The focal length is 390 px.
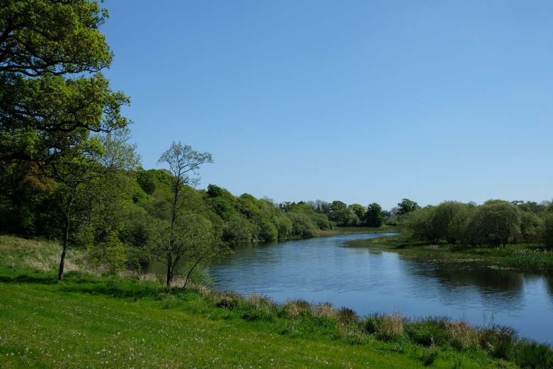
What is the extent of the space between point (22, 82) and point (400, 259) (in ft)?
143

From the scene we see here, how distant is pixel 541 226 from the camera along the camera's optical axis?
1884 inches

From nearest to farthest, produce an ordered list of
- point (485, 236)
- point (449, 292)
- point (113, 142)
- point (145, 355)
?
point (145, 355)
point (113, 142)
point (449, 292)
point (485, 236)

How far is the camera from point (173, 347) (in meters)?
9.17

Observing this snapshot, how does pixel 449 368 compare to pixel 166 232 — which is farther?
pixel 166 232

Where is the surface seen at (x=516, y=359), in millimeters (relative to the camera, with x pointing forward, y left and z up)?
(11359, -7033, -5123)

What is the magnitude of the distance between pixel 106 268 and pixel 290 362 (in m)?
19.2

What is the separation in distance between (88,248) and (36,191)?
881 inches

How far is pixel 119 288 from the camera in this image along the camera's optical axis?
60.2 feet

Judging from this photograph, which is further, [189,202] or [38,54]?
[189,202]

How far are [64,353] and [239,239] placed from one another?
69465mm

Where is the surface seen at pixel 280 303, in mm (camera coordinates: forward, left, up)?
(19891, -213, -6080)

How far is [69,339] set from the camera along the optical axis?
8227 millimetres

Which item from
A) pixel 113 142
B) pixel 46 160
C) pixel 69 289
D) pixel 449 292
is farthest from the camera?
pixel 449 292

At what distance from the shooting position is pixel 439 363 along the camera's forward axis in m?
10.5

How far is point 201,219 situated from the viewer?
72.0 ft

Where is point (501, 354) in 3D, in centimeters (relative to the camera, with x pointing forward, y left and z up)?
(1195, -694, -522)

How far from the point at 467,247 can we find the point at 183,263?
120ft

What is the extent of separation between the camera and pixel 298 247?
66.8m

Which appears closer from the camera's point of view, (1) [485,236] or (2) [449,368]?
(2) [449,368]

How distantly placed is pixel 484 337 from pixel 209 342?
900 centimetres

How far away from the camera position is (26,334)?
792 cm

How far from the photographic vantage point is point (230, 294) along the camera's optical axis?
19.1m
